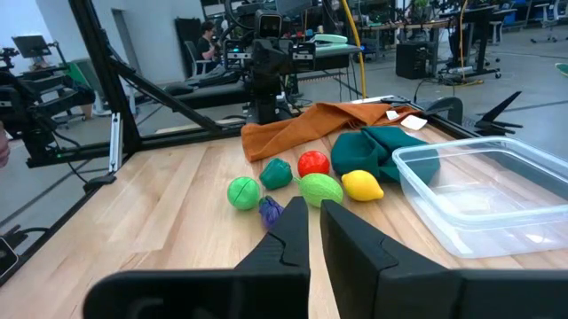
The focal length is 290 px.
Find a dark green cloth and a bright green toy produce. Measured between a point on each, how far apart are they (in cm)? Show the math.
Dark green cloth: pixel (374, 156), depth ≈ 42.4 cm
Bright green toy produce: pixel (243, 191), depth ≈ 41.9 cm
Difference in the image plane ≈ 19.8 cm
Depth difference = 42.4 - 41.9 = 0.5 cm
Distance = √(difference in the image plane² + depth difference²) = √(19.8² + 0.5²) = 19.8 cm
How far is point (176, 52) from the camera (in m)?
5.323
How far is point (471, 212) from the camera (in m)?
0.367
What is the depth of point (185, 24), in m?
5.061
